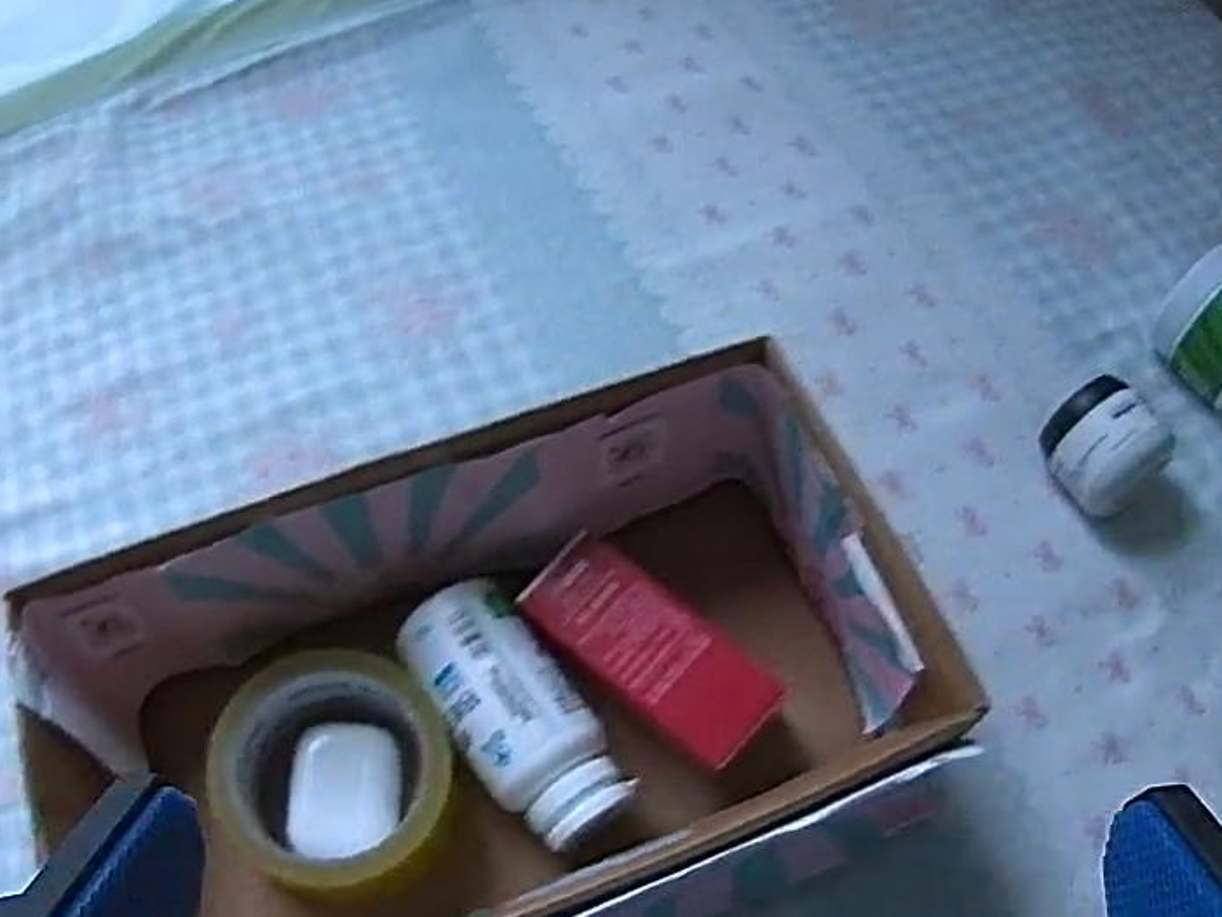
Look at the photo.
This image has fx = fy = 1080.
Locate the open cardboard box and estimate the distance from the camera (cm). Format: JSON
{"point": [201, 731], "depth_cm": 42.0}
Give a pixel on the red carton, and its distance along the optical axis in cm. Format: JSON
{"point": [652, 651], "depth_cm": 40.7}
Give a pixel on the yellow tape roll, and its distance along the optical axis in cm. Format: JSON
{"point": [333, 773], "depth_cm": 40.3}
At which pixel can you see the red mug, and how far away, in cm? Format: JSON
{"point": null, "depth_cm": null}
